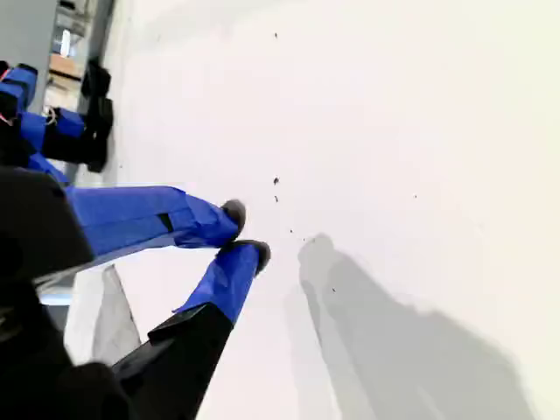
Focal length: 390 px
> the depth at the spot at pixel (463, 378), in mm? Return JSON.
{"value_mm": 105}
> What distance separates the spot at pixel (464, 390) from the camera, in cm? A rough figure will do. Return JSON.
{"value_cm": 10}
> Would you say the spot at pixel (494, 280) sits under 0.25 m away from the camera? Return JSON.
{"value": true}
